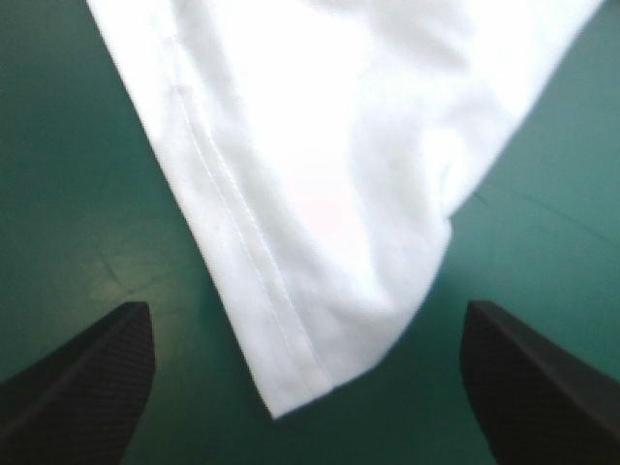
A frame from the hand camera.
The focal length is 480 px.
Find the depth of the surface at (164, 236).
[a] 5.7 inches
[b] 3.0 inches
a
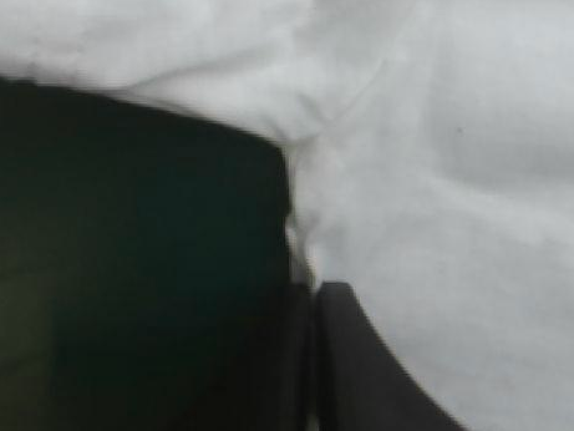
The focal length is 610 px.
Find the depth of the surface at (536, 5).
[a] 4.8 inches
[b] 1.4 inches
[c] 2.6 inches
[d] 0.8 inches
a
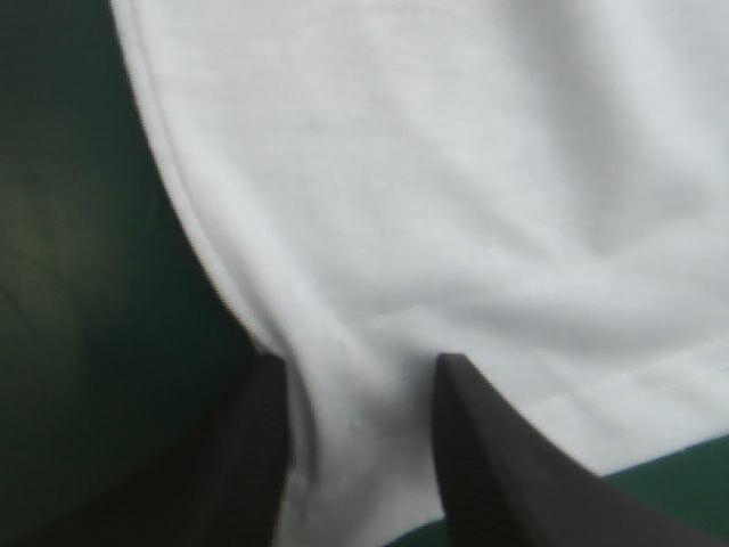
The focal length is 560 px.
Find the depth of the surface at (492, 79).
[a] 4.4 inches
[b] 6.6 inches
a
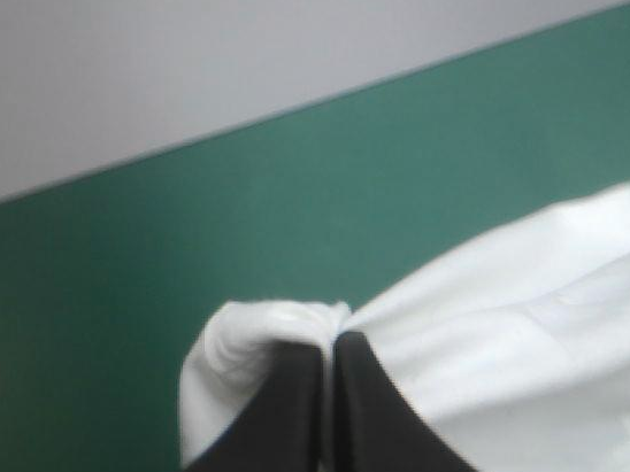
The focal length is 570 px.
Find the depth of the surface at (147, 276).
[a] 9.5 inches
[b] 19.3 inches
b
